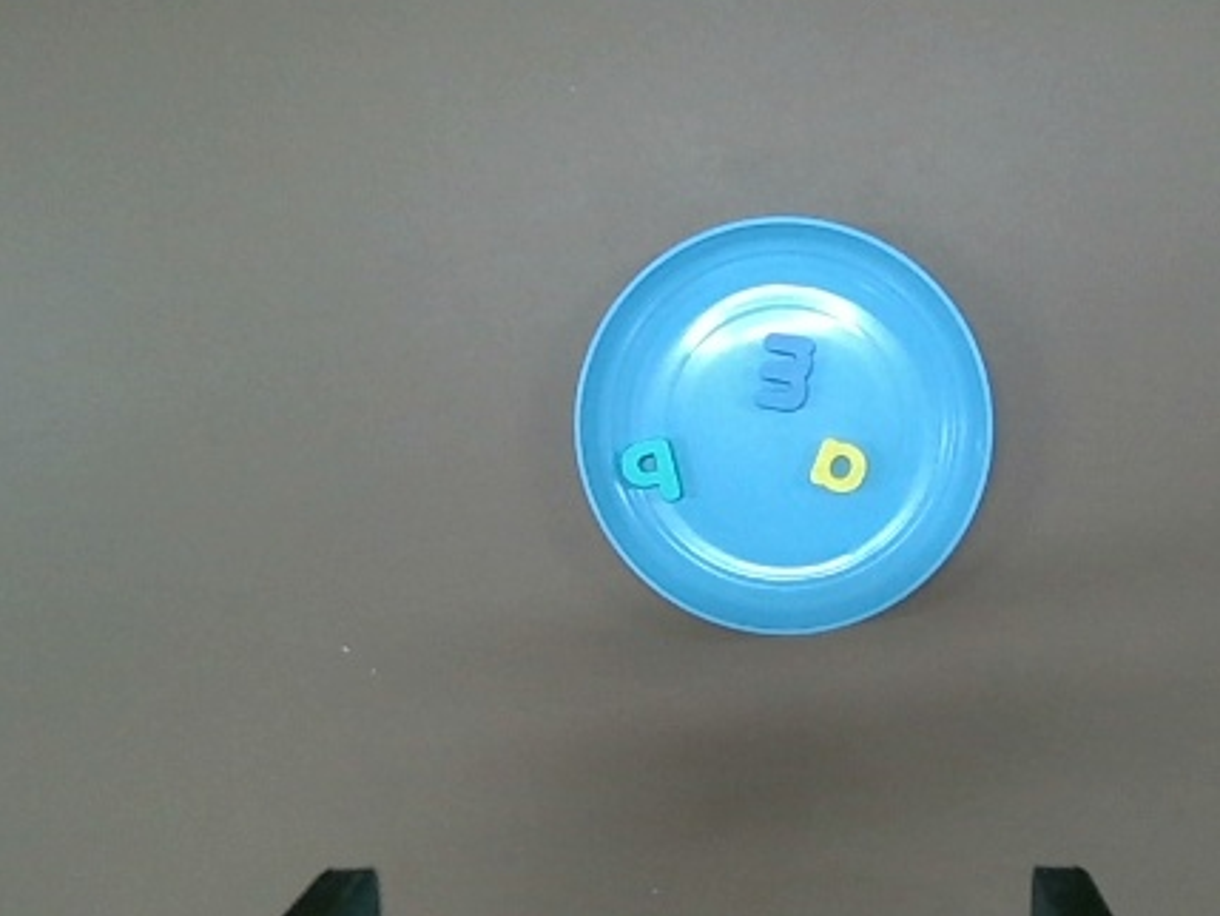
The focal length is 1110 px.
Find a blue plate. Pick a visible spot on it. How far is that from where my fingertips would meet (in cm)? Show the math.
Where the fingertips would meet: pixel (710, 893), depth ≈ 16.4 cm
Blue plate: pixel (786, 393), depth ≈ 53.7 cm
Forward = object depth − fingertip depth = 53.7 − 16.4 = 37.3 cm
Right of the fingertips ≈ 1.4 cm
Down from the fingertips ≈ -10.2 cm
Distance = √(forward² + right² + down²) = √(37.3² + 1.4² + (-10.2)²) = 38.7 cm
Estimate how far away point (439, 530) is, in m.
0.56
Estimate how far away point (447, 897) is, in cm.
57.6
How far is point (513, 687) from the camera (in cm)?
56.3
